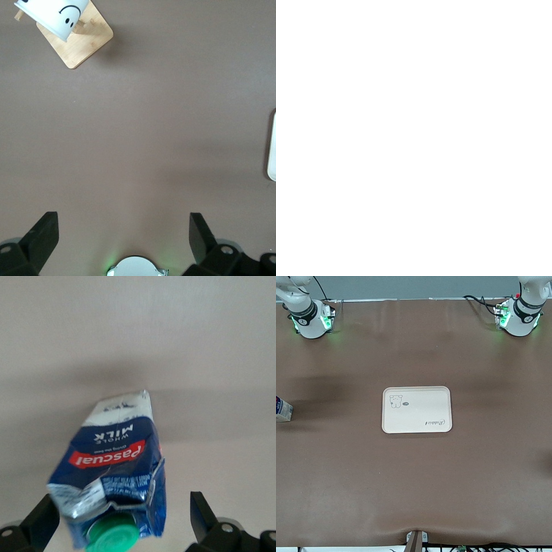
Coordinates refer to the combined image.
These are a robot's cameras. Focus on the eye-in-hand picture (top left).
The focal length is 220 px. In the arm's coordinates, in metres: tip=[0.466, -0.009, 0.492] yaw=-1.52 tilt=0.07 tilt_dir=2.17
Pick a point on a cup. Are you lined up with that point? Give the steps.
Cup: at (59, 14)
Going straight down, the gripper lands at: (144, 140)
Gap right in the picture ≈ -0.128 m
Gap up in the picture ≈ 0.245 m
Picture right, in the arm's axes = (cos(yaw), sin(yaw)) = (cos(-1.52), sin(-1.52)) = (0.051, -0.999)
Picture up, in the arm's axes = (-sin(yaw), cos(yaw)) = (0.999, 0.051)
Move = gap right * picture right + gap up * picture up = -0.128 * (0.051, -0.999) + 0.245 * (0.999, 0.051) = (0.238, 0.140) m
Target = tip + move = (0.466, -0.009) + (0.238, 0.140) = (0.704, 0.131) m
Length of the move = sqrt(0.238^2 + 0.140^2) = 0.276 m
Lined up (within 0.02 m)? 0.276 >= 0.02, so no
